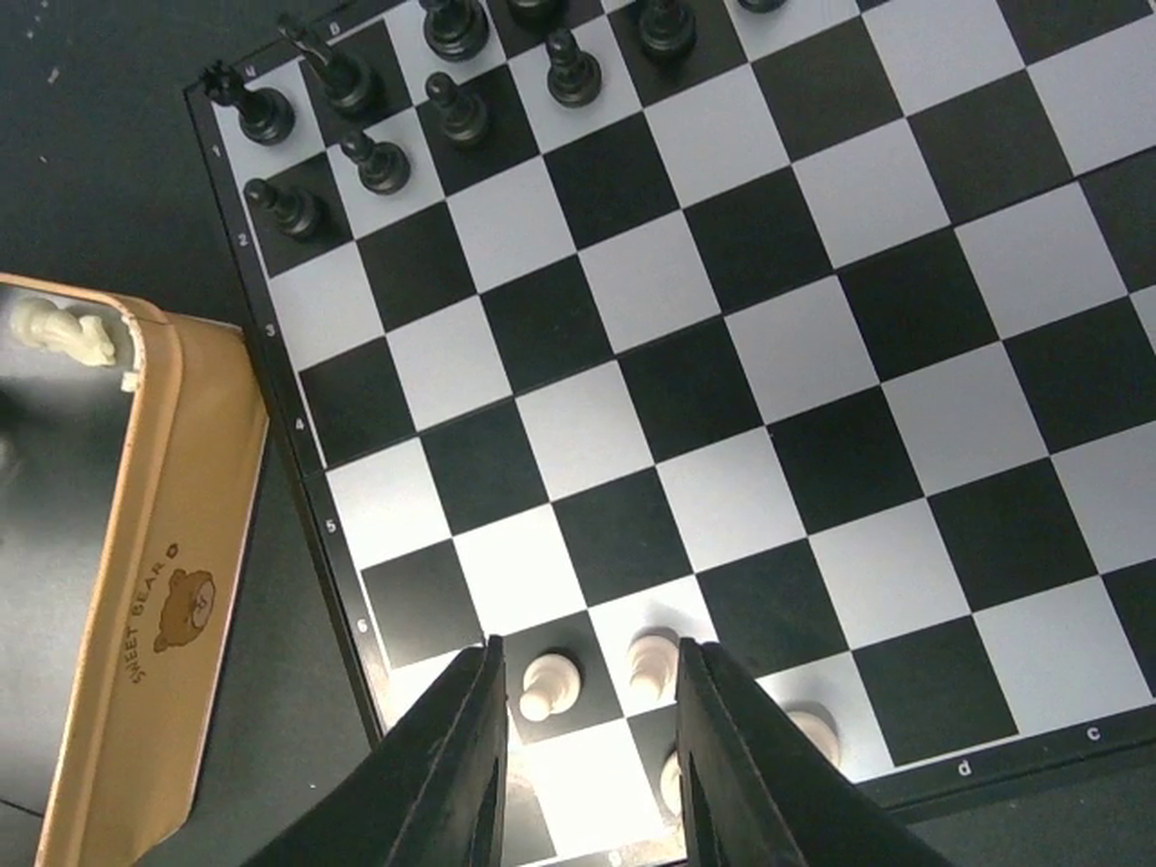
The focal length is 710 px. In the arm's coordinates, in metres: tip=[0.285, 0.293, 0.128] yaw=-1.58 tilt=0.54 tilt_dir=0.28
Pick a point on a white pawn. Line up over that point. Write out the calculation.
White pawn: pixel (551, 681)
Where the gripper would land: (650, 580)
Error right in the picture ≈ -0.026 m
Error up in the picture ≈ -0.027 m
Picture right, in the arm's axes = (cos(yaw), sin(yaw)) = (cos(-1.58), sin(-1.58)) = (-0.009, -1.000)
Picture up, in the arm's axes = (-sin(yaw), cos(yaw)) = (1.000, -0.009)
Move = error right · picture right + error up · picture up = -0.026 · (-0.009, -1.000) + (-0.027) · (1.000, -0.009) = (-0.027, 0.026) m
Target = tip + move = (0.285, 0.293) + (-0.027, 0.026) = (0.258, 0.319) m
Distance to move = √((-0.027)² + 0.026²) = 0.037 m
Already lined up (within 0.02 m)? 0.037 ≥ 0.02, so no
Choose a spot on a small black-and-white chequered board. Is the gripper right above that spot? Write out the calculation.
Small black-and-white chequered board: pixel (761, 356)
Where the gripper would land: (650, 580)
Error right in the picture ≈ 0.031 m
Error up in the picture ≈ 0.061 m
Picture right, in the arm's axes = (cos(yaw), sin(yaw)) = (cos(-1.58), sin(-1.58)) = (-0.009, -1.000)
Picture up, in the arm's axes = (-sin(yaw), cos(yaw)) = (1.000, -0.009)
Move = error right · picture right + error up · picture up = 0.031 · (-0.009, -1.000) + 0.061 · (1.000, -0.009) = (0.061, -0.032) m
Target = tip + move = (0.285, 0.293) + (0.061, -0.032) = (0.346, 0.261) m
Distance to move = √(0.061² + (-0.032)²) = 0.069 m
Lined up (within 0.02 m)? 0.069 ≥ 0.02, so no
